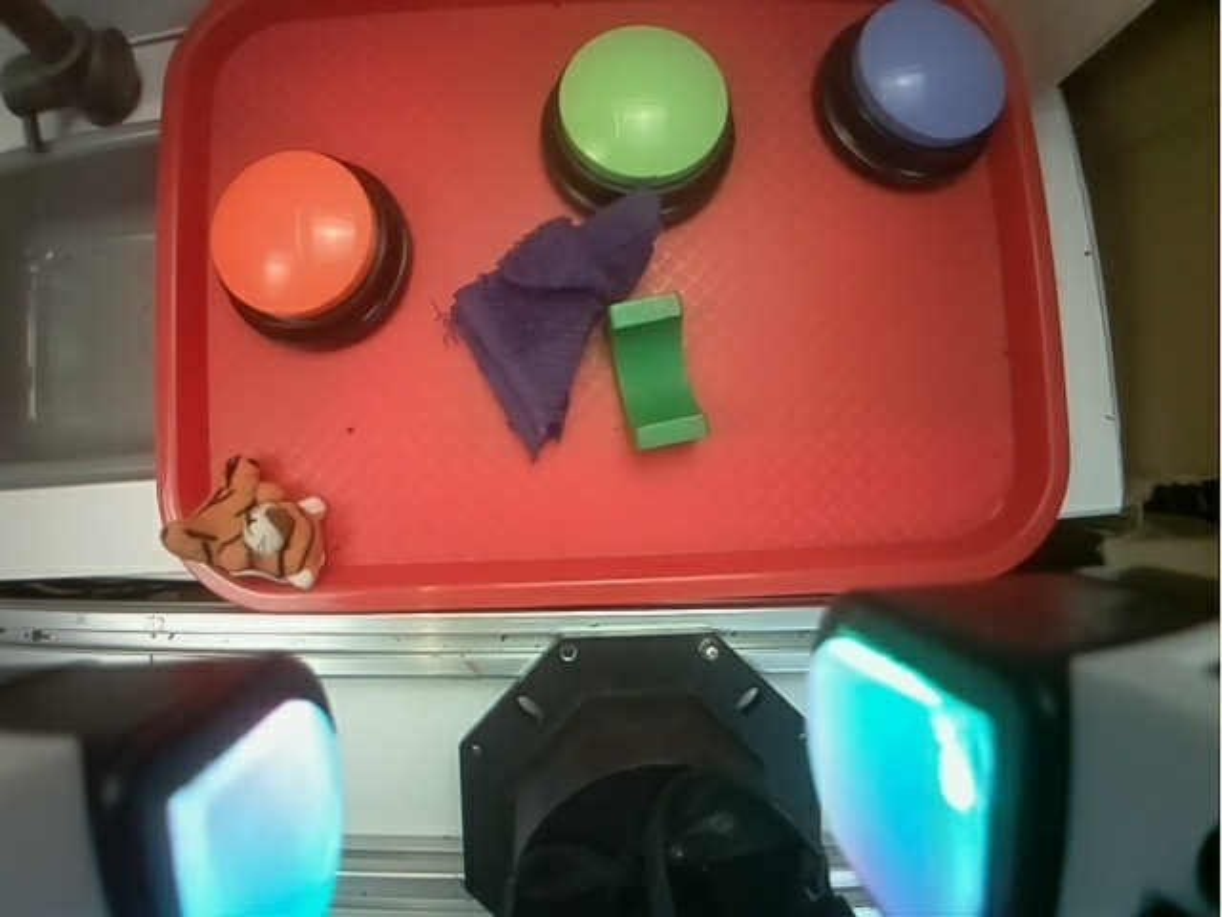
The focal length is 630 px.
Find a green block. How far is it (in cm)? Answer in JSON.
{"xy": [657, 369], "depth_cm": 27.2}
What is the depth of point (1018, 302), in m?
0.285
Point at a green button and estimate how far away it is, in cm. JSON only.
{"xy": [646, 106], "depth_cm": 25.0}
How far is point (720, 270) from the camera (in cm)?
28.7
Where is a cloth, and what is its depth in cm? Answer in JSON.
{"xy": [545, 316], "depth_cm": 26.7}
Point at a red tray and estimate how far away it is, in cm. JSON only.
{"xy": [879, 478], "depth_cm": 28.4}
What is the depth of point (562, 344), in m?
0.266
